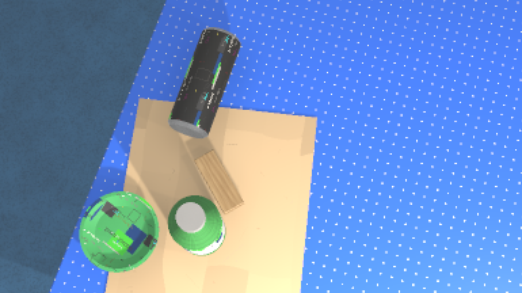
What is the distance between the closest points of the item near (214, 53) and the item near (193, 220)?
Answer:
3.3 in
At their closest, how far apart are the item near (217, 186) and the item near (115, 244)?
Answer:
2.8 in
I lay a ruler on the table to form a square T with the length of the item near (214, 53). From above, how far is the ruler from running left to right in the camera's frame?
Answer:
20°
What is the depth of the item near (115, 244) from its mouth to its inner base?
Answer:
0.5 in
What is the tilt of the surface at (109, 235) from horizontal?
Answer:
0°
